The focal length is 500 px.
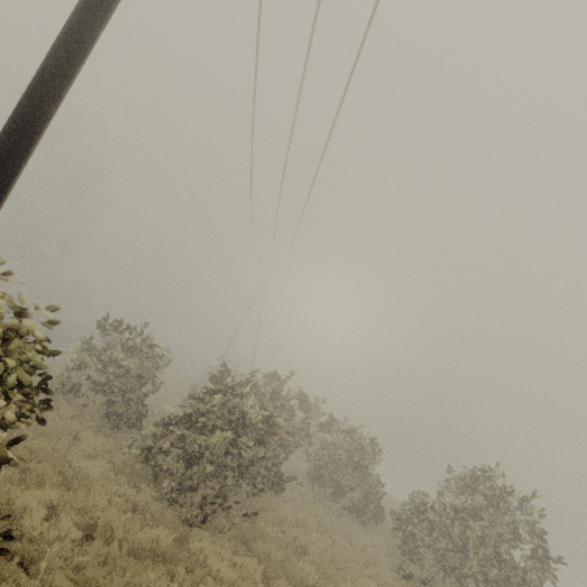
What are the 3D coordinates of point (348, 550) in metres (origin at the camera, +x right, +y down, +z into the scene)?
(1.30, 6.44, 12.67)

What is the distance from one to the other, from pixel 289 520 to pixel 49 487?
6.96m

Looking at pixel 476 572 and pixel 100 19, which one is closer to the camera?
pixel 100 19

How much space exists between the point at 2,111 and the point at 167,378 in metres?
32.3

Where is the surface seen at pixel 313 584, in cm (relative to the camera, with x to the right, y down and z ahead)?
(33, 587, 1011)

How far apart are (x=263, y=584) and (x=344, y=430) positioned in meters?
9.22

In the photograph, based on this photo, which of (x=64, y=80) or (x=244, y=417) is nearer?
(x=64, y=80)

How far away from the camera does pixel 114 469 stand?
10.6 m

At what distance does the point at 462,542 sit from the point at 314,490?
634 cm

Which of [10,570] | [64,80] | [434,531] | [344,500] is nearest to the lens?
[64,80]

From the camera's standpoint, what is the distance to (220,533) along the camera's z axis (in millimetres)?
10484

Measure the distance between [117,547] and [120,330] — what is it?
7.83 meters

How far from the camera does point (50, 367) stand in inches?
672

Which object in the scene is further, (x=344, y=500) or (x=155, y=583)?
(x=344, y=500)

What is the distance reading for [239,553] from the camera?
9649mm

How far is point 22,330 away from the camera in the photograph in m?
4.12

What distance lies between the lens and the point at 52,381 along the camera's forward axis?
1533 centimetres

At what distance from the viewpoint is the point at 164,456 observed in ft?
35.4

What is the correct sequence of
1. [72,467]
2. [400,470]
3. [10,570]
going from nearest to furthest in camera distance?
[10,570] < [72,467] < [400,470]

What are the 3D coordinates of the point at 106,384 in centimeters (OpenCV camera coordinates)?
(-512, 250, 1310)

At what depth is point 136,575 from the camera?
21.6 feet
